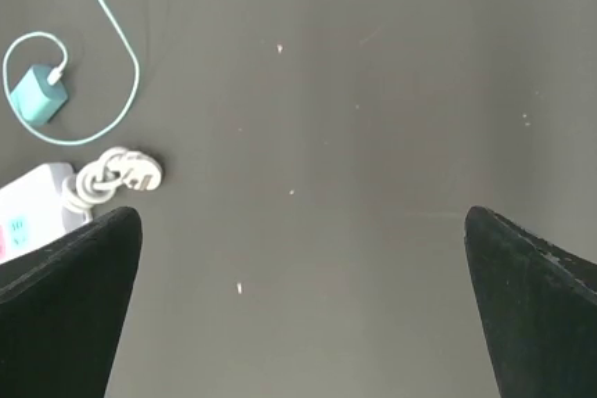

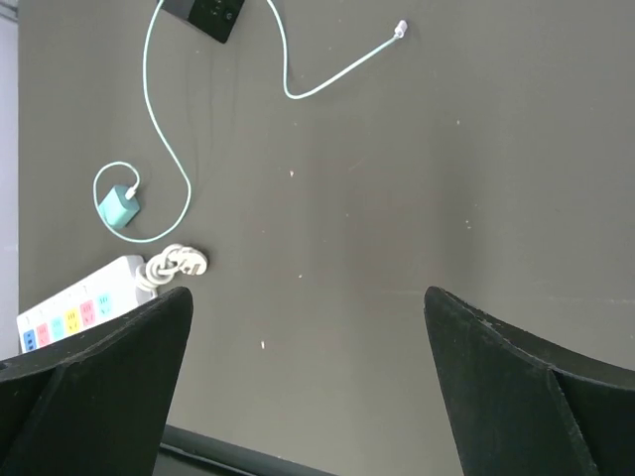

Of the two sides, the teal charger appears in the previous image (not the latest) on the left.
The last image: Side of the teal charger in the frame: left.
